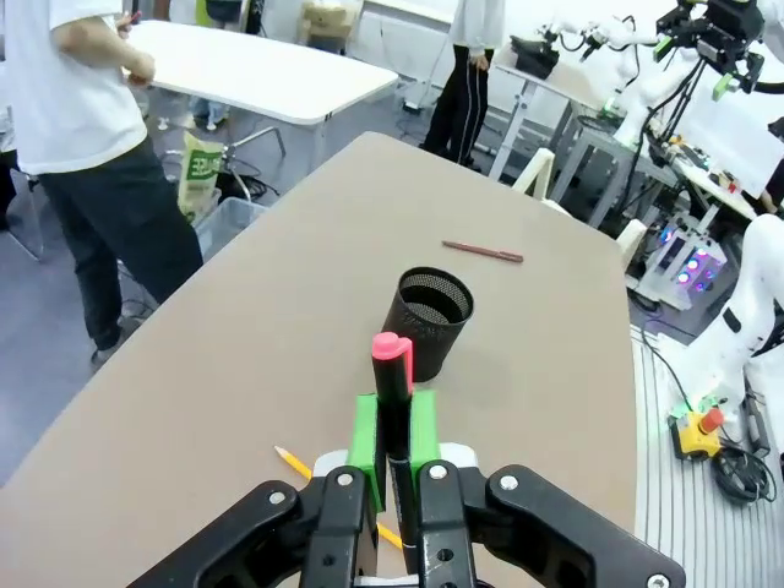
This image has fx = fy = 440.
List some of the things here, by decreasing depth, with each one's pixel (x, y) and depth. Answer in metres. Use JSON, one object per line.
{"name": "white table", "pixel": [569, 81], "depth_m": 2.195}
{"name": "black bag", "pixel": [538, 59], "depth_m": 1.956}
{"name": "clear plastic bin", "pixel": [233, 216], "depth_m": 1.925}
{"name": "white table", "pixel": [714, 194], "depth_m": 1.885}
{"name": "green and white bag", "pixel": [202, 159], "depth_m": 1.705}
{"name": "white table", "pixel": [301, 86], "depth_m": 1.038}
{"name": "white table", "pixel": [681, 512], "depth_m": 0.596}
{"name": "black mesh pen holder", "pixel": [430, 308], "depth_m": 0.501}
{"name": "yellow pencil", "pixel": [297, 464], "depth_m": 0.386}
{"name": "red pen", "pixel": [392, 354], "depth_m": 0.140}

